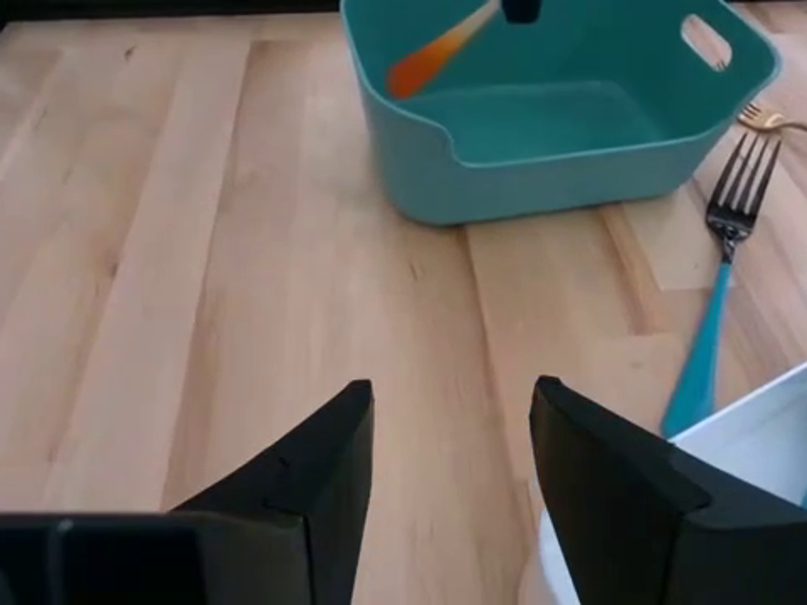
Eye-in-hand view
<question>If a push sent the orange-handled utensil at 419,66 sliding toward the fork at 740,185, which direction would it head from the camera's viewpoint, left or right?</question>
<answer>right</answer>
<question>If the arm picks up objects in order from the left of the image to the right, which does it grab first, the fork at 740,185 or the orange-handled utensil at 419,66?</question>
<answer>the orange-handled utensil</answer>
